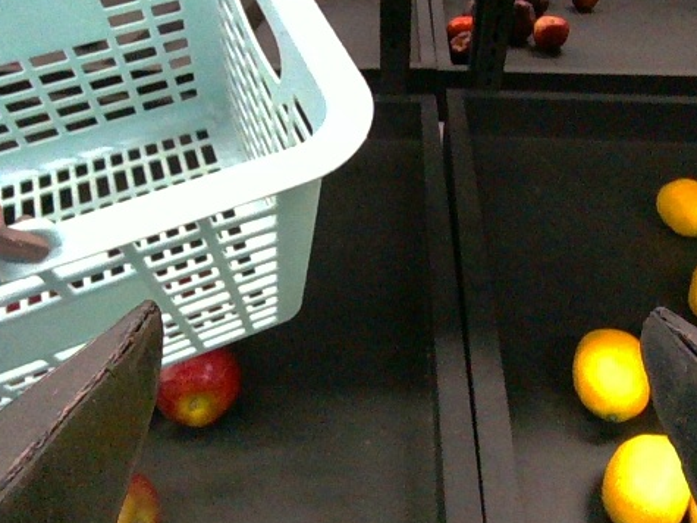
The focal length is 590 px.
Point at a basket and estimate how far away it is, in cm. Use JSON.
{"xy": [84, 81], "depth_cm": 42.5}
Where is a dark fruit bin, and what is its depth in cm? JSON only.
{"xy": [345, 438], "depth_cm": 51.0}
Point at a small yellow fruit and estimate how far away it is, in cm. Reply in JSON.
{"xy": [609, 378], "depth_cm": 50.2}
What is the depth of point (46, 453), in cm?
6.7
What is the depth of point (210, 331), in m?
0.338
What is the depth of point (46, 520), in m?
0.069
